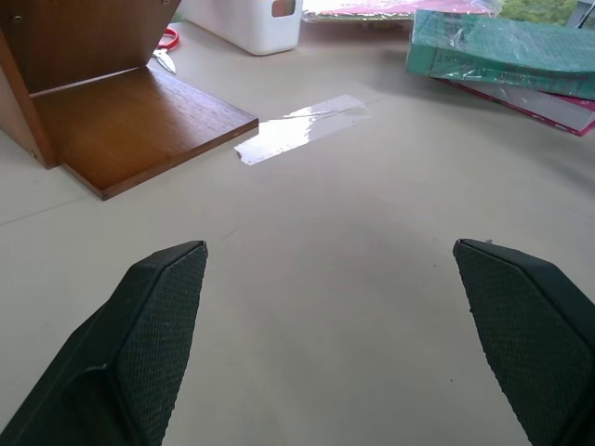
Weighing the book at (502, 46) against the spot at (340, 183) for camera distance, the nearer is the spot at (340, 183).
The depth gap between the spot at (542, 337) and the farther spot at (82, 83) is 0.291 metres.
Of the spot at (91, 229) and the spot at (358, 118), the one in front from the camera's view is the spot at (91, 229).
The distance of the book at (502, 46) from the spot at (269, 316) is about 0.394 metres.
In camera coordinates, the spot at (269, 316) has a depth of 0.186 metres.
The camera sees the spot at (581, 101) at a depth of 0.364 metres.
Taking depth into account, the spot at (581, 101) and the spot at (340, 183) are 0.280 metres apart.
